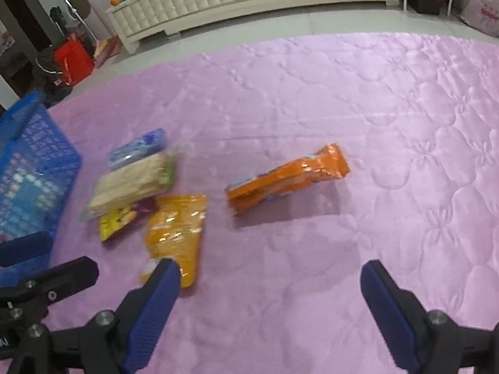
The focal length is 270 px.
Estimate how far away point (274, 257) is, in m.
0.214
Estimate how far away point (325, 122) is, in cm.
27.2
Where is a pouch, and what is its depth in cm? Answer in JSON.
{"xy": [176, 234], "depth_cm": 23.0}
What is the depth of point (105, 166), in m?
0.313
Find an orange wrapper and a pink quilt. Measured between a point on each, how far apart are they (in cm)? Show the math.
Orange wrapper: pixel (287, 179), depth ≈ 21.5 cm
Pink quilt: pixel (424, 155), depth ≈ 23.0 cm
Offset across the image ≈ 13.7 cm
Depth offset = 23.0 − 21.5 = 1.5 cm
Distance = √(offset across the image² + depth offset²) = √(13.7² + 1.5²) = 13.8 cm
